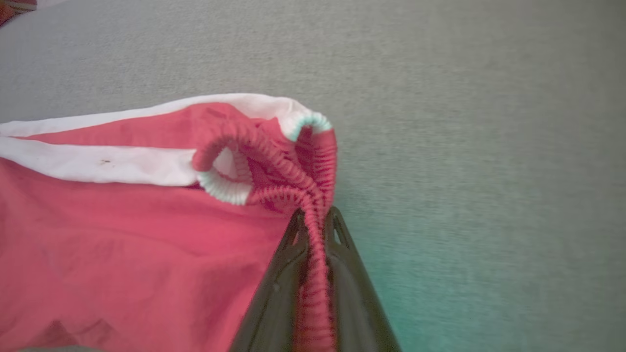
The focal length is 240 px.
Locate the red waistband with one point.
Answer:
[273, 161]

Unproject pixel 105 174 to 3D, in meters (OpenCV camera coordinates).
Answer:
(-0.132, -0.013, 0.150)

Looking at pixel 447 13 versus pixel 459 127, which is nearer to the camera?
pixel 459 127

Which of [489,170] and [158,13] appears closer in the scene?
[489,170]

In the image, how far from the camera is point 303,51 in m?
0.178

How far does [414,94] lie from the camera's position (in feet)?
0.506

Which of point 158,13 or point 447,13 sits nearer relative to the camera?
point 447,13

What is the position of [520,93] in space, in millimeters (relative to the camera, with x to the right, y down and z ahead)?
(130, -64, 146)

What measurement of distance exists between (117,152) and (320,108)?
0.138 m

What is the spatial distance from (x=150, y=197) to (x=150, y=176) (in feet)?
0.042

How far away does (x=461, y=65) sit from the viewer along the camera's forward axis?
0.515 feet

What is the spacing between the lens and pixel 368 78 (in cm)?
16.2

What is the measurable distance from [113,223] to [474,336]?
215mm

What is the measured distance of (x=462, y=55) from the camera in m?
0.159

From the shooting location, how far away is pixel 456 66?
0.157 m

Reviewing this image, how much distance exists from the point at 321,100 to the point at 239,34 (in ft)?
0.330

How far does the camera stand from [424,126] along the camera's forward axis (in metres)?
0.147

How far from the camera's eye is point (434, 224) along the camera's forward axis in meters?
0.131
